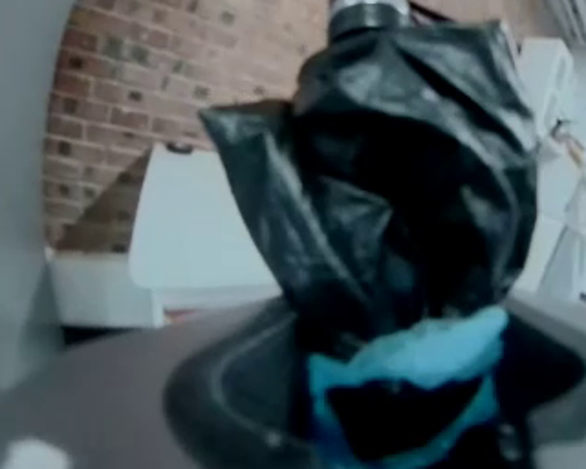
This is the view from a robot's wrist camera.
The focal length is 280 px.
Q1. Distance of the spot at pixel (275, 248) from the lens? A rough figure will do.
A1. From where the picture was taken, the spot at pixel (275, 248) is about 9 cm away.

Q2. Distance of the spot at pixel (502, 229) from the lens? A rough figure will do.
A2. From where the picture was taken, the spot at pixel (502, 229) is about 6 cm away.

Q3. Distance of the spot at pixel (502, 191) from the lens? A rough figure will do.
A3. From where the picture was taken, the spot at pixel (502, 191) is about 6 cm away.

